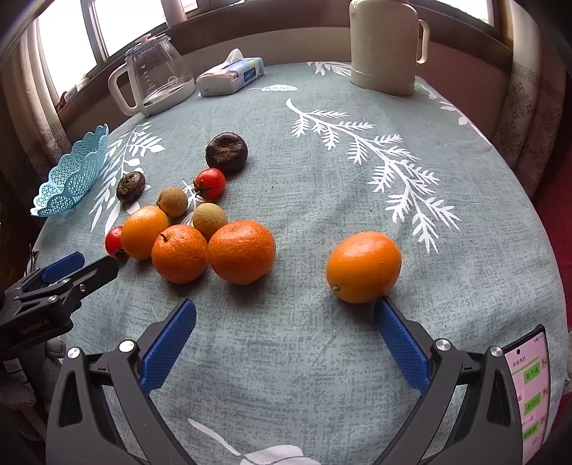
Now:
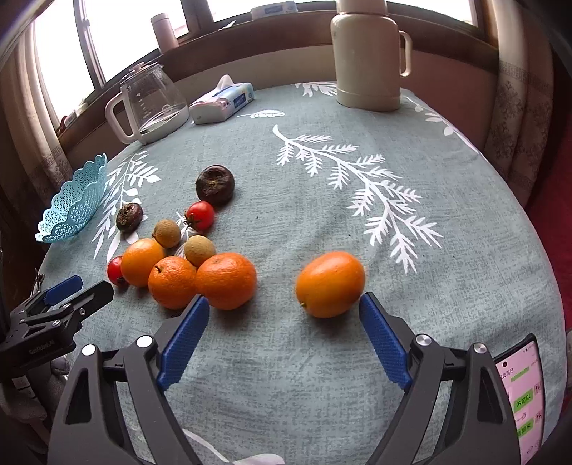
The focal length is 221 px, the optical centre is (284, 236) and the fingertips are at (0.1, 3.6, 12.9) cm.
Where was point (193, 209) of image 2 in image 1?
[203, 176]
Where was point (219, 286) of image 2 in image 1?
[236, 256]
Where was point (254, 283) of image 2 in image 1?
[273, 255]
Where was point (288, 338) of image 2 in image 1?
[310, 317]
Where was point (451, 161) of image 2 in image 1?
[466, 149]
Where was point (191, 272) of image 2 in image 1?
[200, 242]
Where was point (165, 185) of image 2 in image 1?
[170, 154]
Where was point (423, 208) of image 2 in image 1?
[441, 191]
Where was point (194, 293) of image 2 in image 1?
[204, 266]
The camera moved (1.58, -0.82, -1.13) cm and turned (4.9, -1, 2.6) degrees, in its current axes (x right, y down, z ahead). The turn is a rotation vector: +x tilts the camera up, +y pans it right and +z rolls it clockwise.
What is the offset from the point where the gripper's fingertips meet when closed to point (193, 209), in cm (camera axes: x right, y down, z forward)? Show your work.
Match in image 1: (203, 176)
Lens distortion: small
Corrected for the turn = (203, 176) rotated by (-4.9, 1, -2.6) degrees = (207, 200)
Parallax in x = 207 - 193 = 14 px
Pixels from centre = 207 - 284 = -77 px
Depth = (focal length · move right - pixels from centre · move ahead) / parallax = (221 · 1.58 - (-77) · (-1.13)) / 14 = (349.18 - 87.01) / 14 = 262.17 / 14 = 18.7 cm
Right of the camera ≈ -8.2 cm
Down from the camera ≈ -2.4 cm
Offset = (right, down, depth) - fingertips = (-8.2, -2.4, 18.7) - (0.1, 3.6, 12.9) = (-8.3, -6.0, 5.8) cm
Between the fingers? no
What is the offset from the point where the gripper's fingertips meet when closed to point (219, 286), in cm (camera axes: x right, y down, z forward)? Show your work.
Match in image 1: (236, 256)
Lens distortion: too large to triangulate
Depth ≈ 12.3 cm
Right of the camera ≈ -3.8 cm
Down from the camera ≈ 2.9 cm
Offset = (right, down, depth) - fingertips = (-3.8, 2.9, 12.3) - (0.1, 3.6, 12.9) = (-3.9, -0.7, -0.6) cm
Between the fingers? maybe
